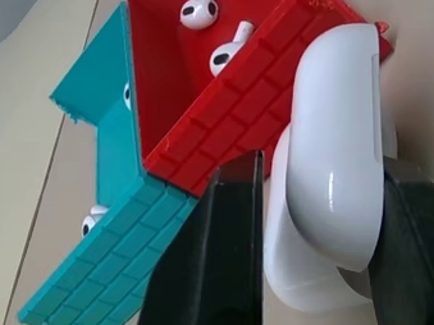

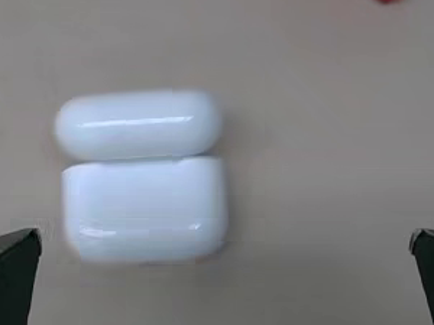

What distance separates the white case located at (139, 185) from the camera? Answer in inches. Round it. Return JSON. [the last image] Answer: {"estimate_in": 7}
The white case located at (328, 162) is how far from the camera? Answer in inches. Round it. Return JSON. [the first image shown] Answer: {"estimate_in": 3}
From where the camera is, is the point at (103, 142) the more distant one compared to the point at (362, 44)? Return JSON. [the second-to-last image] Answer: {"estimate": true}
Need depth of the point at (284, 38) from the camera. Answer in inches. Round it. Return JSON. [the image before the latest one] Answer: {"estimate_in": 5}
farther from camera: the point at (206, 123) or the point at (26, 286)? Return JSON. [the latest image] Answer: {"estimate": "point at (206, 123)"}
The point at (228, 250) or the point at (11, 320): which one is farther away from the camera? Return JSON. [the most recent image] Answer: {"estimate": "point at (228, 250)"}
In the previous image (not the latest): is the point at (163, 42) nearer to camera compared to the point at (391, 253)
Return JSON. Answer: {"estimate": false}
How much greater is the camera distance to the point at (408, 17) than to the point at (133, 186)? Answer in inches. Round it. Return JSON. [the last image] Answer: {"estimate_in": 2}
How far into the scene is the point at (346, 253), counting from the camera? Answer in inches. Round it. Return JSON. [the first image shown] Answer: {"estimate_in": 3}
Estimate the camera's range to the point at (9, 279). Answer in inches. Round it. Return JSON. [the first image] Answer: {"estimate_in": 11}
